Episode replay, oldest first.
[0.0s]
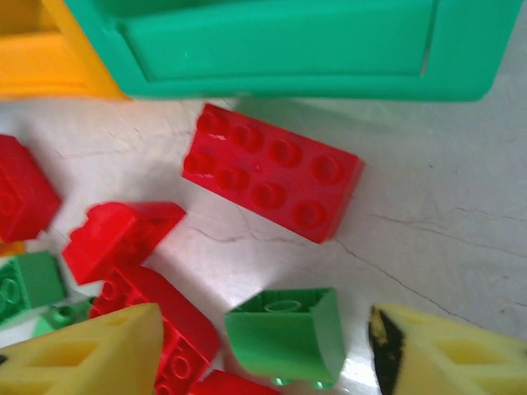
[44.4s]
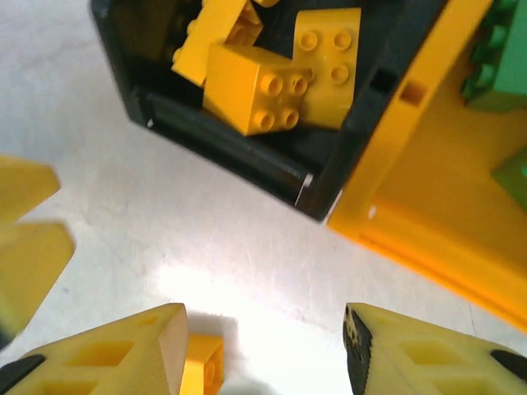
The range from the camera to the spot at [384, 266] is 7.1 in.
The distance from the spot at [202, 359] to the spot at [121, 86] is 5.9 in.
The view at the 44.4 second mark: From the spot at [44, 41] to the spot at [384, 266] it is 10.8 in.
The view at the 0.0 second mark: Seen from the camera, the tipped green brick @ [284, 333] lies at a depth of 3.9 in.
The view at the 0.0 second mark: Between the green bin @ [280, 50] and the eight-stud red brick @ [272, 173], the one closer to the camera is the green bin.
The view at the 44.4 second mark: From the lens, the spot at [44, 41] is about 9.0 in away.
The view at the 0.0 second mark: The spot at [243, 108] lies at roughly 5.5 in from the camera.
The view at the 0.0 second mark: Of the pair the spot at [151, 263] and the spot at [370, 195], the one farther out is the spot at [151, 263].
